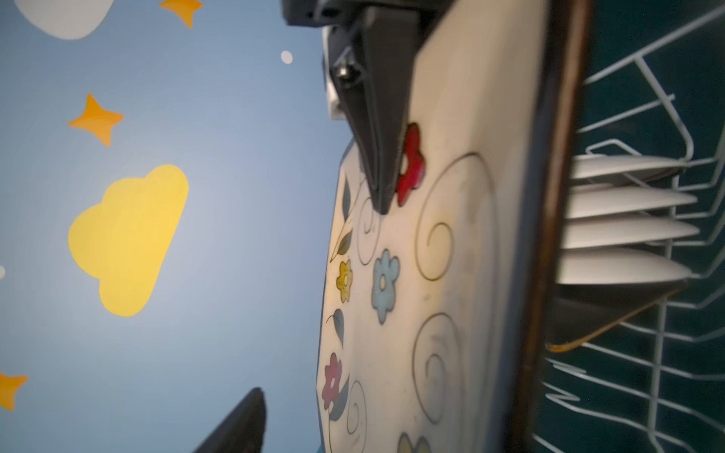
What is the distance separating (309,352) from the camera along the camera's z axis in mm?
534

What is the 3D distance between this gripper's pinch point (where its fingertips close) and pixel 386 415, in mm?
29

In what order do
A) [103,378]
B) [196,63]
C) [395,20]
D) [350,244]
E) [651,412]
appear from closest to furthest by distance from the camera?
[395,20] < [350,244] < [651,412] < [103,378] < [196,63]

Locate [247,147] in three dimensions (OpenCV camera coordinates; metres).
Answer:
(-0.218, -0.189, 0.500)

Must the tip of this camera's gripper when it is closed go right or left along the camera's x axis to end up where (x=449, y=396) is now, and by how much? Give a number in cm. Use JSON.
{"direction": "right", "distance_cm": 2.8}

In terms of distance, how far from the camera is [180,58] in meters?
0.46

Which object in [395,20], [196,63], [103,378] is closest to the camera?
[395,20]

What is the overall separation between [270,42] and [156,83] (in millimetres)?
232

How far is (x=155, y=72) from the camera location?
17.55 inches

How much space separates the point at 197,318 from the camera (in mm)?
455

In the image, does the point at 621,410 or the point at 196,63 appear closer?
the point at 621,410

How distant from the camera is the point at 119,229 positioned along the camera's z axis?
1.364 ft

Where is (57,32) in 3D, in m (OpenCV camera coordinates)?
(-0.468, -0.321, 0.398)

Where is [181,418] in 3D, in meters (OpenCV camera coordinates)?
(-0.306, 0.274, 0.441)

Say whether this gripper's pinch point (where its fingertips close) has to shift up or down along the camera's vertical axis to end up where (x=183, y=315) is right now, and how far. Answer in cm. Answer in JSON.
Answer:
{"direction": "down", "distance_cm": 5.6}

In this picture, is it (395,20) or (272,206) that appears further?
(272,206)

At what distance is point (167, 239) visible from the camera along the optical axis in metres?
0.44

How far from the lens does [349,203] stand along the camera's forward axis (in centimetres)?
20.1

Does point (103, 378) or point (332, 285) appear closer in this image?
point (332, 285)

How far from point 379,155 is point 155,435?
57.3 centimetres

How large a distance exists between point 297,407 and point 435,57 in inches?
22.96

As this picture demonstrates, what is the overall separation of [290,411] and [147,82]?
0.63 m

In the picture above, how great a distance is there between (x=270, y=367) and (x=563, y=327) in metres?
0.49

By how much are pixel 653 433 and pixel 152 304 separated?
0.64m

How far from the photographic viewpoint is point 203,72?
0.47 meters

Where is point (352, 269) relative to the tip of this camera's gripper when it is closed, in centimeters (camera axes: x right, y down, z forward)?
(-0.3, -3.7, 8.6)

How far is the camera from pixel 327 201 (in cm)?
56.2
